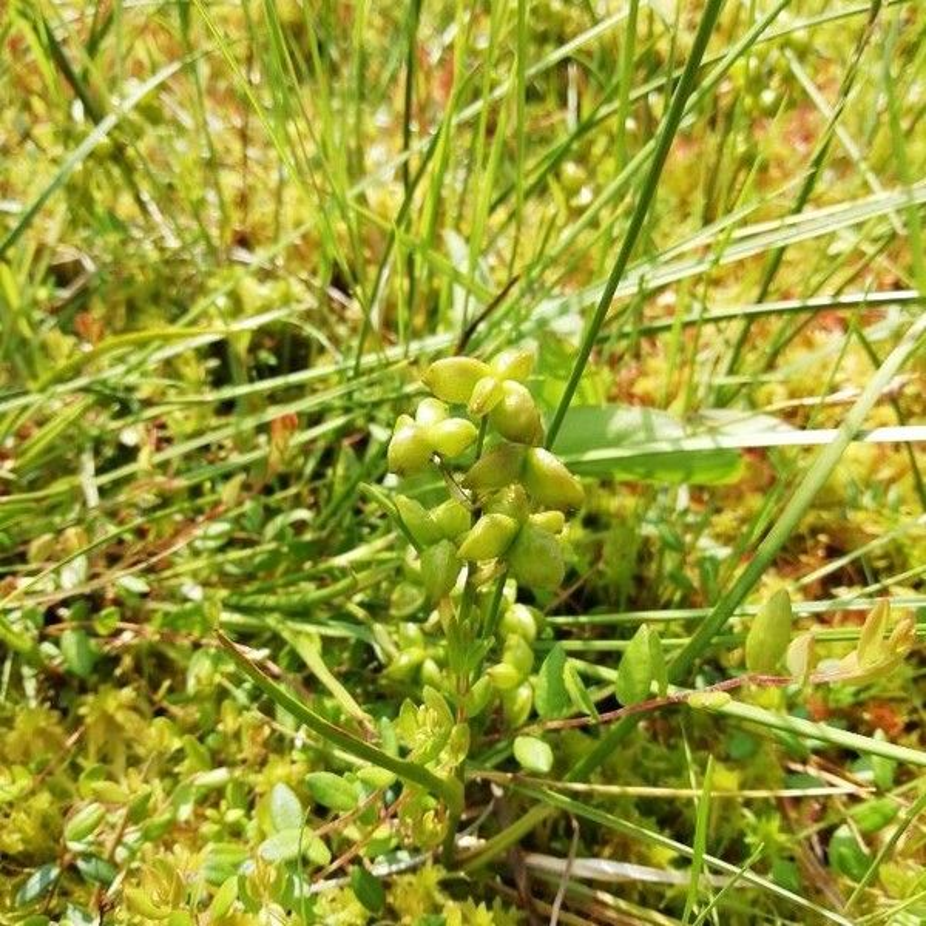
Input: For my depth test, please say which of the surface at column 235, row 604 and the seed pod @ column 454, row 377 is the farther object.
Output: surface at column 235, row 604
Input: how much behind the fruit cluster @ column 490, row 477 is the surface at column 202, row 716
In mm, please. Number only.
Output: 59
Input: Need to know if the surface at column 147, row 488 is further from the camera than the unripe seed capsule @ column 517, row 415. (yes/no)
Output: yes
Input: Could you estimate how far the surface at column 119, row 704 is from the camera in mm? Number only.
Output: 216
